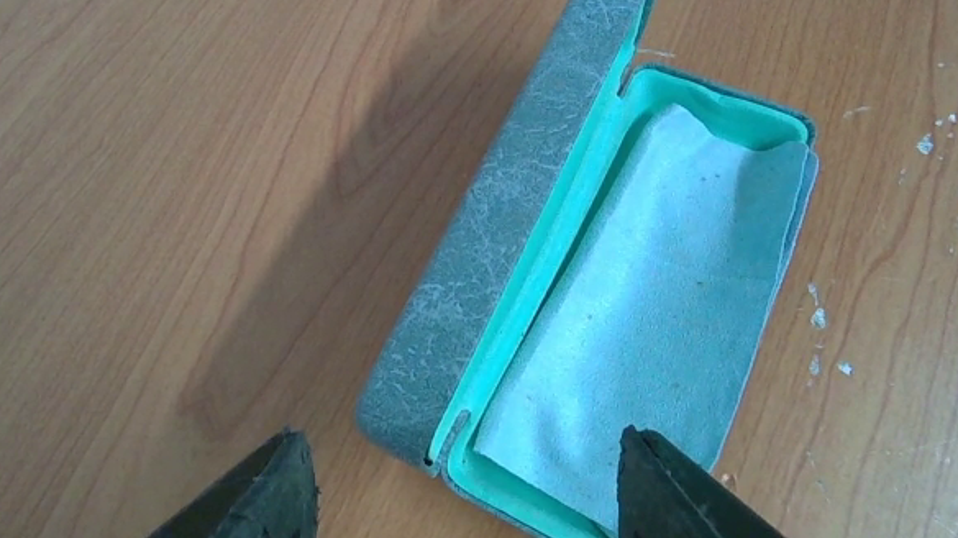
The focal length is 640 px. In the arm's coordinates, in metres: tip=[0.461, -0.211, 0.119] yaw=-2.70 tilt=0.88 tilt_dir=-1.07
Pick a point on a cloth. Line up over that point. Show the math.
Cloth: at (645, 333)
Going straight down, the gripper lands at: (488, 505)
Offset right in the image ≈ 0.050 m
Offset up in the image ≈ 0.050 m
Image right, in the arm's axes = (cos(yaw), sin(yaw)) = (cos(-2.70), sin(-2.70)) = (-0.904, -0.427)
Image up, in the arm's axes = (-sin(yaw), cos(yaw)) = (0.427, -0.904)
Move = offset right · image right + offset up · image up = 0.050 · (-0.904, -0.427) + 0.050 · (0.427, -0.904) = (-0.024, -0.067) m
Goal = tip + move = (0.461, -0.211) + (-0.024, -0.067) = (0.437, -0.278) m
Distance to move = √((-0.024)² + (-0.067)²) = 0.071 m
Lined up already (within 0.02 m)? 0.071 ≥ 0.02, so no
